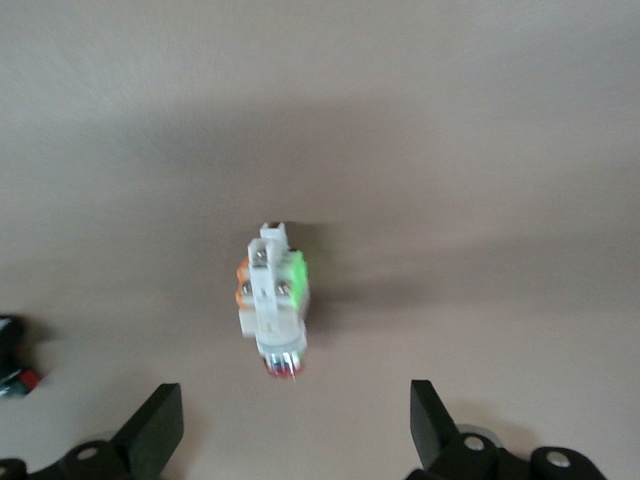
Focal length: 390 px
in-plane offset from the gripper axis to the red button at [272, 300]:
Left 1.4 centimeters / up 3.3 centimeters.
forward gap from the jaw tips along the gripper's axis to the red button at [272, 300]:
2.6 centimeters.
